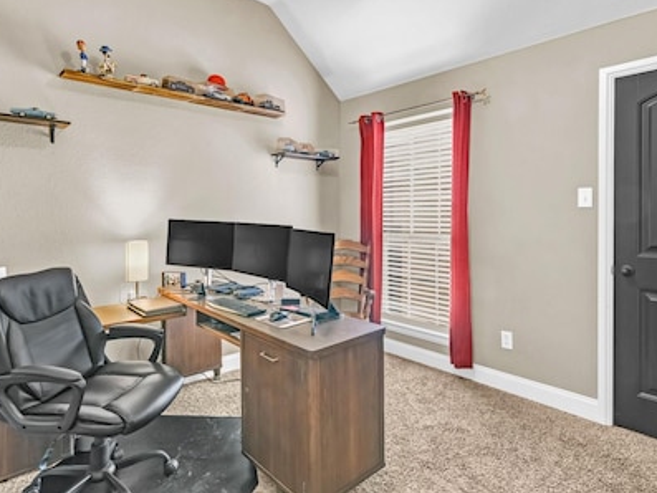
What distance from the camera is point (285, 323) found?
2.13 meters

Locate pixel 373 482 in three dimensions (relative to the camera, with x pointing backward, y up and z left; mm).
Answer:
(-2145, -1149, -215)

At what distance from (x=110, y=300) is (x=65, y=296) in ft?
2.68

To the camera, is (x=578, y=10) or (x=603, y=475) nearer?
(x=603, y=475)

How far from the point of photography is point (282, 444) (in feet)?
6.46

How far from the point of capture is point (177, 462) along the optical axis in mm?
2290

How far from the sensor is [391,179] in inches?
157

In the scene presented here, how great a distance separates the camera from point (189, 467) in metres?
2.26

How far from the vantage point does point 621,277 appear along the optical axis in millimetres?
2668

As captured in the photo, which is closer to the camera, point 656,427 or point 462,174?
point 656,427

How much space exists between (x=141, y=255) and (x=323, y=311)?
1453 millimetres

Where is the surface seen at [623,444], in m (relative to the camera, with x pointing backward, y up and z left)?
(-2.49, -1.11, -1.65)

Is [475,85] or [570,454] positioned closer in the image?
[570,454]

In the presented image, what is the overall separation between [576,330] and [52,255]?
339 centimetres

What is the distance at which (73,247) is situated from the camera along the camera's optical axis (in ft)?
9.18

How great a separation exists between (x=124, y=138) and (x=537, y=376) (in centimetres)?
331

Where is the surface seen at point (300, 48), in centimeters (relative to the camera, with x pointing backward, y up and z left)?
(-399, 185, 27)

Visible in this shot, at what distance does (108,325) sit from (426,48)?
3.00 m

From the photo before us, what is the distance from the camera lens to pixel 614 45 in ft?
8.56

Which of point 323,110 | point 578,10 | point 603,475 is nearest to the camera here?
point 603,475

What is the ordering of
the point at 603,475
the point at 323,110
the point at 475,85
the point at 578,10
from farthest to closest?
the point at 323,110
the point at 475,85
the point at 578,10
the point at 603,475

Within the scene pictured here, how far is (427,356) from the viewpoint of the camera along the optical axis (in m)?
3.71

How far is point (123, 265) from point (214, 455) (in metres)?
1.46
